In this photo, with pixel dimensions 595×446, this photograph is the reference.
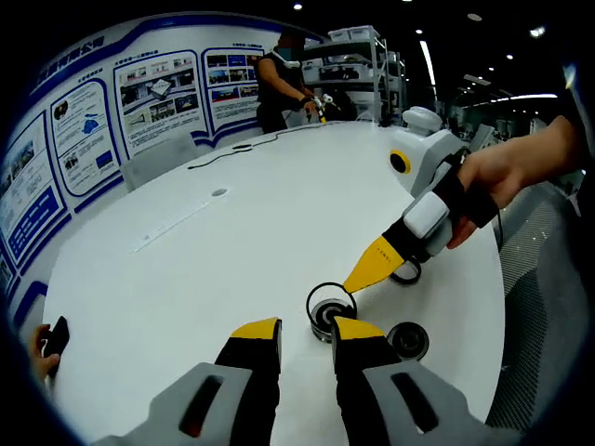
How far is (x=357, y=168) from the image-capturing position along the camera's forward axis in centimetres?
50.6

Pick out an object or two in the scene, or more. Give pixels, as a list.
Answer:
- wheel [330,317]
- person [281,78]

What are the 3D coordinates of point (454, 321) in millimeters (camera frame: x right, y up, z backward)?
(164, -101, -147)

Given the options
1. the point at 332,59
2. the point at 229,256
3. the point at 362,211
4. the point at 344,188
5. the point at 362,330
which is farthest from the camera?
the point at 332,59

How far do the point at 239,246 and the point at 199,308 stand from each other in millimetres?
113

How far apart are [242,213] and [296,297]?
219mm

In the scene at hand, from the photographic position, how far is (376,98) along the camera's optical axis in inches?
69.36

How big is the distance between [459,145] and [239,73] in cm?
263.4

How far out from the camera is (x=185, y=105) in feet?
4.910

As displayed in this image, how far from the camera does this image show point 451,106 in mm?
3507

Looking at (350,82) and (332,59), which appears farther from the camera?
(332,59)

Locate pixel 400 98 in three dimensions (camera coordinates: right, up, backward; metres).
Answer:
(1.731, 2.281, -2.615)

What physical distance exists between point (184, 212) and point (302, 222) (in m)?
0.285

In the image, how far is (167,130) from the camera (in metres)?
1.471

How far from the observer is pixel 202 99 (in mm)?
1615

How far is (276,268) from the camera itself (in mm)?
244

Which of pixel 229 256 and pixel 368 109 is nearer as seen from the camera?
pixel 229 256

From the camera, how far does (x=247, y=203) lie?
0.395 m
